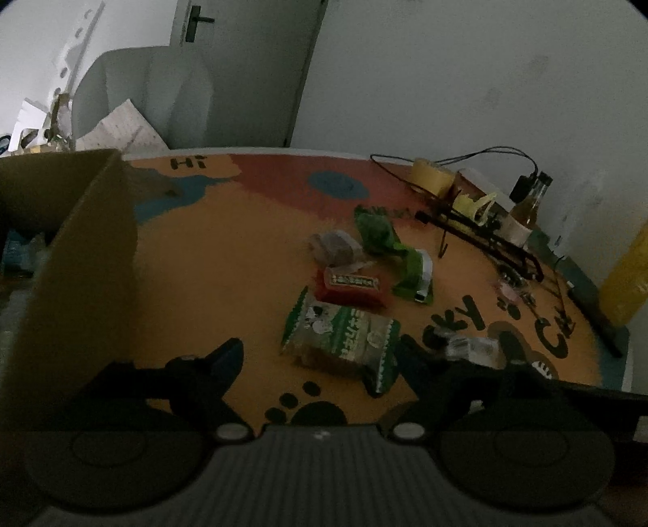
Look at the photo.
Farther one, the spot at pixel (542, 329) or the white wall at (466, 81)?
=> The white wall at (466, 81).
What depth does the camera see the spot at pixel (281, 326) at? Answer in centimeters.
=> 21.2 cm.
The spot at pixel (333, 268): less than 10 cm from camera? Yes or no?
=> No.
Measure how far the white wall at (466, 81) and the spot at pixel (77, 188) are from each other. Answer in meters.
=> 1.008 m.
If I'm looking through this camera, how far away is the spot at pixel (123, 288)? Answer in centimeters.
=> 16.3 cm.
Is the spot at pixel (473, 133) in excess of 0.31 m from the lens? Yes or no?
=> Yes.
